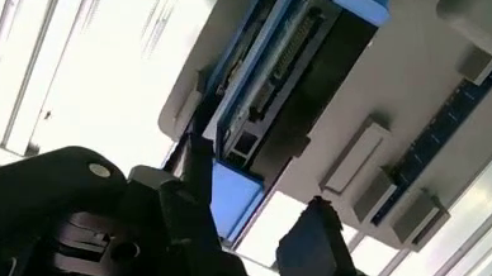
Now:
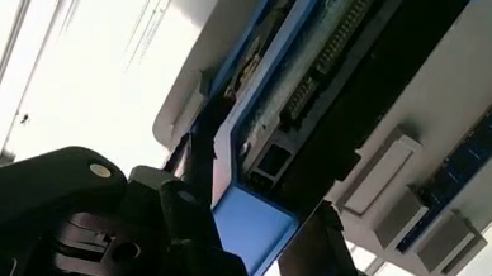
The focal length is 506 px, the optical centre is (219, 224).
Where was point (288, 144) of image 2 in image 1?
[256, 131]
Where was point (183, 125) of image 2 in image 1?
[183, 118]
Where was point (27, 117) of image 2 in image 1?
[49, 113]
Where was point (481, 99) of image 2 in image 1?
[441, 90]
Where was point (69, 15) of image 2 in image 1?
[85, 26]
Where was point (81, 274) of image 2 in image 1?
on the gripper
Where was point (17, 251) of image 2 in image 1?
on the gripper
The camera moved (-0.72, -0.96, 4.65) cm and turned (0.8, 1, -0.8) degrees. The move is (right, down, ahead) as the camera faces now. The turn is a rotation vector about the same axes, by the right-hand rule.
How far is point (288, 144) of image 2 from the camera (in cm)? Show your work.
In image 1: (256, 131)
Lens distortion: small
Corrected for the turn = (256, 131) rotated by (-0.8, -1, 0.8) degrees = (248, 139)
Shift in x = 248 - 288 = -40 px
Pixels from centre = 248 - 219 = 29 px
Depth = (focal length * move right - pixels from centre * move ahead) / shift = (506 * (-0.72) - 29 * 4.65) / (-40) = (-364.32 - 134.85) / (-40) = -499.17 / (-40) = 12.5 cm
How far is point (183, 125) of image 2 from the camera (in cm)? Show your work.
In image 1: (183, 118)
Lens distortion: small
Corrected for the turn = (183, 118) rotated by (-0.8, -1, 0.8) degrees = (176, 125)
Shift in x = 176 - 183 = -7 px, too small to triangulate
Depth ≈ 26.4 cm
